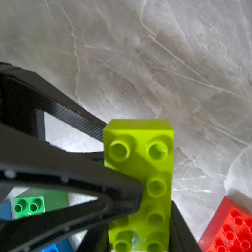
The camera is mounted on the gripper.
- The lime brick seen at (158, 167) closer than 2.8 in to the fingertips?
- Yes.
